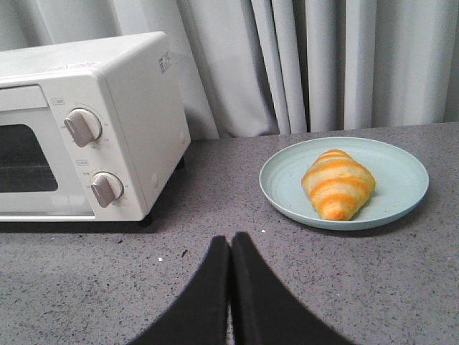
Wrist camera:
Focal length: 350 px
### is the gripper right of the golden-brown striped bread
No.

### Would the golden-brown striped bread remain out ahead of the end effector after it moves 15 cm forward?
Yes.

